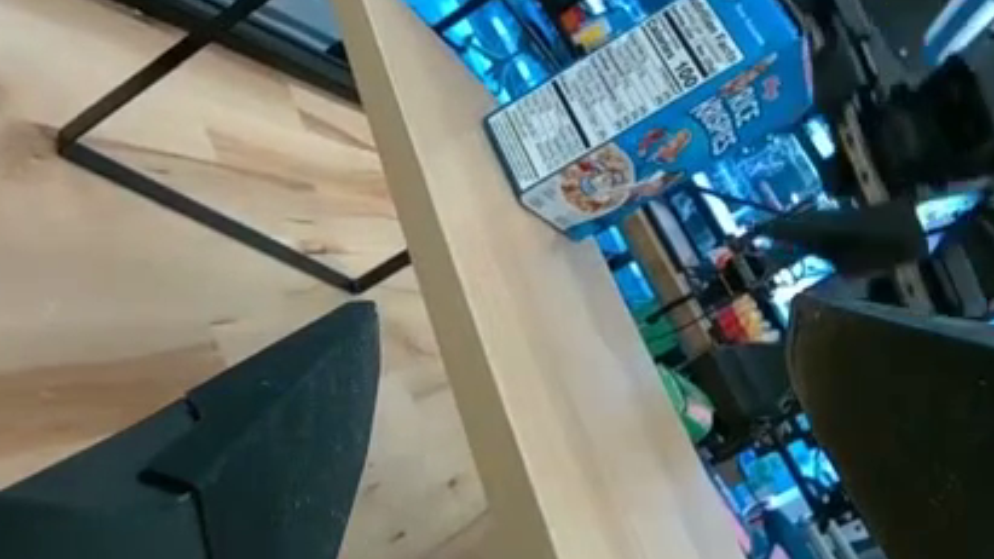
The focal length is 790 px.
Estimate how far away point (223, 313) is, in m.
0.353
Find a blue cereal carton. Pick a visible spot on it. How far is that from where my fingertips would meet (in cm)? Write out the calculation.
Where the fingertips would meet: at (583, 337), depth ≈ 11.0 cm
Blue cereal carton: at (692, 85), depth ≈ 27.5 cm
Forward = object depth - fingertip depth = 27.5 - 11.0 = 16.5 cm
Right of the fingertips ≈ 5.4 cm
Down from the fingertips ≈ -5.9 cm
Total distance = √(forward² + right² + down²) = √(16.5² + 5.4² + (-5.9)²) = 18.3 cm
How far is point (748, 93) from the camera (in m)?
0.289
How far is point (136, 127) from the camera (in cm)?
37.0
